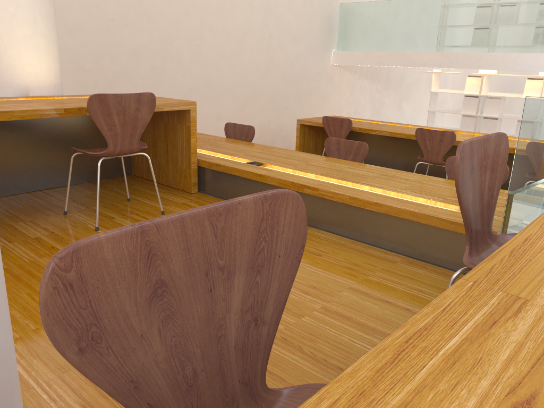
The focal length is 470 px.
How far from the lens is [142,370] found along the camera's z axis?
52 cm

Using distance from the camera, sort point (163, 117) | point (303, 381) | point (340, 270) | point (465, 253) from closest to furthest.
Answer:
point (465, 253), point (303, 381), point (340, 270), point (163, 117)

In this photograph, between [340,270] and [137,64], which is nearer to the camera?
[340,270]

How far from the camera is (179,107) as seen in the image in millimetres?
2927

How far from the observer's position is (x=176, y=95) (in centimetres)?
592

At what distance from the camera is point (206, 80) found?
245 inches

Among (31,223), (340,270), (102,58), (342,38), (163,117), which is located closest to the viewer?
(340,270)

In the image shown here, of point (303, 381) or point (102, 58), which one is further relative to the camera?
point (102, 58)

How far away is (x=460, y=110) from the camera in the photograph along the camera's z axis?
328 inches

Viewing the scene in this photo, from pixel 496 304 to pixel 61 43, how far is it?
16.9ft

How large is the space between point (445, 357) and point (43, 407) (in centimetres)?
113

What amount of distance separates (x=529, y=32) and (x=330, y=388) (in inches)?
278

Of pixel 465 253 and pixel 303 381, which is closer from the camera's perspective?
pixel 465 253

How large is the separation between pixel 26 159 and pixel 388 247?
2.31m

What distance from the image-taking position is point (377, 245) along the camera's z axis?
7.71 feet

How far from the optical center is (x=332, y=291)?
187 cm

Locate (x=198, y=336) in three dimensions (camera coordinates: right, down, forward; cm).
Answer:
(-9, 16, 59)

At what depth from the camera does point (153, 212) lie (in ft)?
9.04

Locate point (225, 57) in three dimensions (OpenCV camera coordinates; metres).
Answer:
(-0.63, -1.99, 6.37)

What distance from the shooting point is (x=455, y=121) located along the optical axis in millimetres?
12218

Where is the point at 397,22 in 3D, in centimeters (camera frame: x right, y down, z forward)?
(195, -282, 733)

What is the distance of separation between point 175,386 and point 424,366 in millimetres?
294

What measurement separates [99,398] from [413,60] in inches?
276
